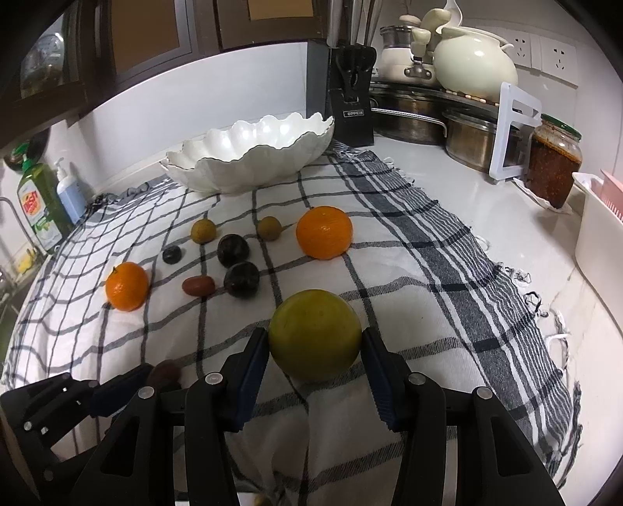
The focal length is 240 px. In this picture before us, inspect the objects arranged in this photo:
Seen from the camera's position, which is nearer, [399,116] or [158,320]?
[158,320]

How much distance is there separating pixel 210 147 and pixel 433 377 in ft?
1.604

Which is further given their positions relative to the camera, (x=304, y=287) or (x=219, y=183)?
(x=219, y=183)

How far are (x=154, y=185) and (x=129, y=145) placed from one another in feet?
0.445

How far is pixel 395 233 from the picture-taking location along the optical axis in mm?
210

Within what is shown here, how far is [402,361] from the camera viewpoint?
0.288 ft

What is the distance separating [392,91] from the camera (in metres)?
0.369

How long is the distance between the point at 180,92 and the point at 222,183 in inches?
13.17

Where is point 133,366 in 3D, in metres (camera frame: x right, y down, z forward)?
(-0.136, 0.074, 0.131)

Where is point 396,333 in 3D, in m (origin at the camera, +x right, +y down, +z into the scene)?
(0.050, 0.040, 0.138)

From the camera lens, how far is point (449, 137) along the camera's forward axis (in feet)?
1.121

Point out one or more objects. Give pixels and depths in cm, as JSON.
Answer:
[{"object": "large yellow-green round fruit", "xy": [315, 335], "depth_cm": 10.0}]

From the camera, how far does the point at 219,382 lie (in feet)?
0.241

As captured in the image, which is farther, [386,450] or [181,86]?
[181,86]

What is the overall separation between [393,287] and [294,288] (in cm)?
7.1

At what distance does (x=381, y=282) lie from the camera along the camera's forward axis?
0.169 m

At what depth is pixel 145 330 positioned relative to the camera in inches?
6.08

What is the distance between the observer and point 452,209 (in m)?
0.235
